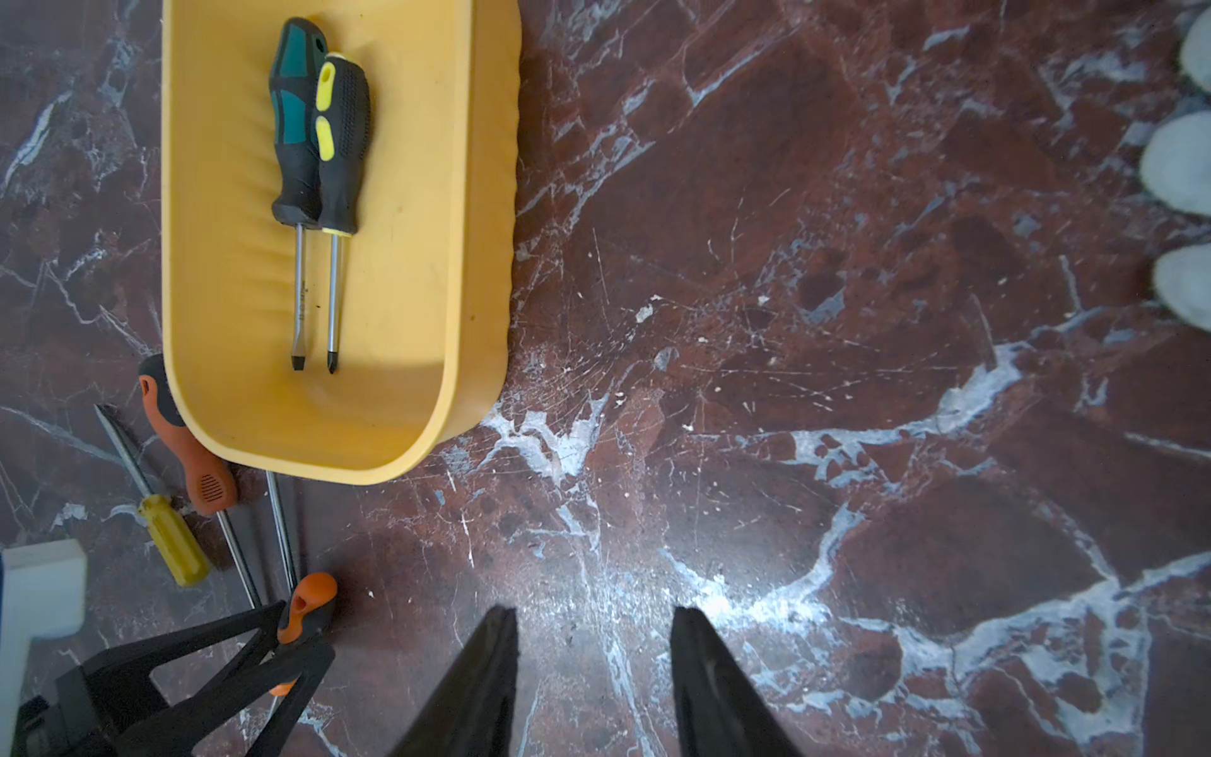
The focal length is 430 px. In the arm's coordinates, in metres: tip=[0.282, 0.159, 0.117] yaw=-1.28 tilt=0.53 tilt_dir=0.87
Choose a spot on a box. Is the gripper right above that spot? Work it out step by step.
Box: at (425, 295)
Going straight down, the gripper lands at: (666, 491)
Gap right in the image ≈ -0.131 m
Gap up in the image ≈ 0.090 m
Image right, in the arm's axes = (cos(yaw), sin(yaw)) = (cos(-1.28), sin(-1.28)) = (0.287, -0.958)
Image up, in the arm's axes = (-sin(yaw), cos(yaw)) = (0.958, 0.287)
Move = gap right * image right + gap up * image up = -0.131 * (0.287, -0.958) + 0.090 * (0.958, 0.287) = (0.049, 0.151) m
Target = tip + move = (0.282, 0.159) + (0.049, 0.151) = (0.331, 0.310) m
Length of the move = sqrt(0.049^2 + 0.151^2) = 0.159 m
Lined up (within 0.02 m)? 0.159 >= 0.02, so no
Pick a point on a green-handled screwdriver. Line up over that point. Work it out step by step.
Green-handled screwdriver: at (295, 183)
Going straight down, the gripper lands at: (666, 491)
Gap right in the image ≈ -0.198 m
Gap up in the image ≈ 0.147 m
Image right, in the arm's axes = (cos(yaw), sin(yaw)) = (cos(-1.28), sin(-1.28)) = (0.287, -0.958)
Image up, in the arm's axes = (-sin(yaw), cos(yaw)) = (0.958, 0.287)
Move = gap right * image right + gap up * image up = -0.198 * (0.287, -0.958) + 0.147 * (0.958, 0.287) = (0.084, 0.232) m
Target = tip + move = (0.282, 0.159) + (0.084, 0.232) = (0.366, 0.391) m
Length of the move = sqrt(0.084^2 + 0.232^2) = 0.247 m
Lined up to begin with (within 0.02 m)? 0.247 >= 0.02, so no
